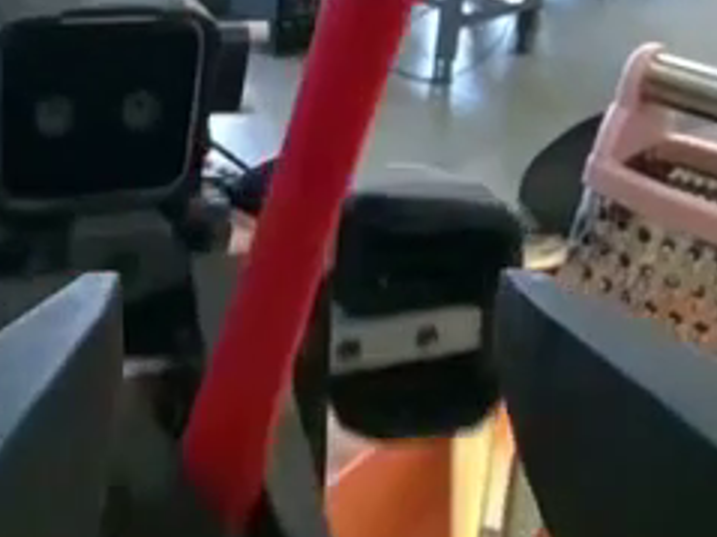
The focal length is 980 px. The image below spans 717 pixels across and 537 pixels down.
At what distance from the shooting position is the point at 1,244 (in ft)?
0.640

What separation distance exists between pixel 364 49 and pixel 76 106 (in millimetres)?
106

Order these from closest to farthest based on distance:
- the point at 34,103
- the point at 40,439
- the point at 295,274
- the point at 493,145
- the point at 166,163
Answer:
the point at 40,439
the point at 295,274
the point at 34,103
the point at 166,163
the point at 493,145

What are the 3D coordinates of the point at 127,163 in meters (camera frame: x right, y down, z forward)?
(-0.050, -0.023, 0.207)

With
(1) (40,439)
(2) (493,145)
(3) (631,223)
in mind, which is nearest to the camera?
(1) (40,439)

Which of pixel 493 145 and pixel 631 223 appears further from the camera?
pixel 493 145

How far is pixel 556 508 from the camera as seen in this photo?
9.9 centimetres

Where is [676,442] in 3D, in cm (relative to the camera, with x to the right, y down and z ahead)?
(2.3, 1.3, 7.9)

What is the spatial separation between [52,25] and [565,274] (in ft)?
1.315

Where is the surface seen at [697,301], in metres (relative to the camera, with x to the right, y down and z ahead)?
(0.160, 0.014, 0.496)

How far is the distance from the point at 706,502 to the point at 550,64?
12.569 ft

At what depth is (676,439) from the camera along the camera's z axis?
3.09 inches

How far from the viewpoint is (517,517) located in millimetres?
495

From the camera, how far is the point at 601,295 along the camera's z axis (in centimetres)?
52.8

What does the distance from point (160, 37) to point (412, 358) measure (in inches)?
3.86

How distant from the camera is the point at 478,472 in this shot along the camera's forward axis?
0.505 metres

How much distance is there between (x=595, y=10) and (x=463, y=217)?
14.787 ft

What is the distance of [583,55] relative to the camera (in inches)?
153.28

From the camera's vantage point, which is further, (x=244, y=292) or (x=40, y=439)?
(x=244, y=292)

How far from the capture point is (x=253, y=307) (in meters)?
0.130

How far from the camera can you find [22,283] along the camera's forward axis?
17.4 centimetres

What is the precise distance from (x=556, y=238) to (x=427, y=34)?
10.612 feet

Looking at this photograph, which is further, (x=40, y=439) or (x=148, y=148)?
(x=148, y=148)
